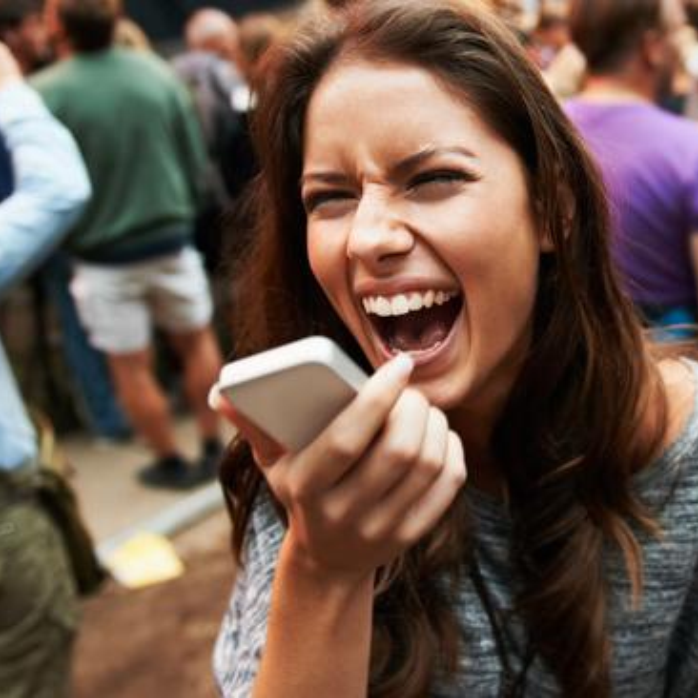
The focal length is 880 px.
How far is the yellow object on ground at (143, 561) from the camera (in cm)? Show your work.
Edge pixels: (112, 577), (174, 546)
Real size: about 28.3 cm
Size in the image = sqrt((174 - 112)^2 + (577 - 546)^2) = 69 px
Depth = focal length * real size / size in the image = 880 * 28.3 / 69 = 360.9 cm
